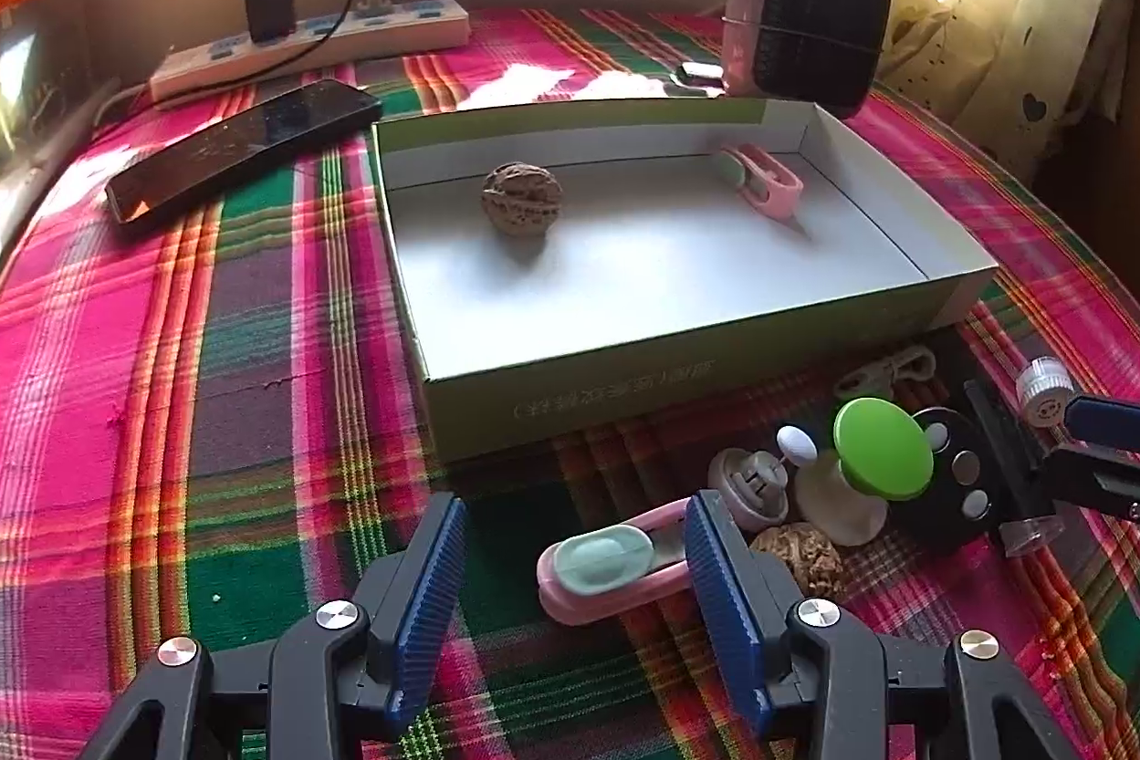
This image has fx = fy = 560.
Prompt: A list sorted from nearest to farthest from the camera puts the green knob before the walnut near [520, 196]. Is that order wrong or correct?
Response: correct

Prompt: Would panning the wrist camera slightly right bring the pink clip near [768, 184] nearer the image centre?
Response: yes

Prompt: Pulling a string tight with the walnut as the anchor and the pink clip as the far end, which way does it stretch in the image, left or right?
Response: right

Prompt: If the green knob were spun around to face directly toward the walnut, which side of the picture would it be facing, right or left?
Response: left

Prompt: In 'the green knob is ___ the camera than the walnut', which phrase, farther from or closer to, would make the sentence wrong?
Response: farther from

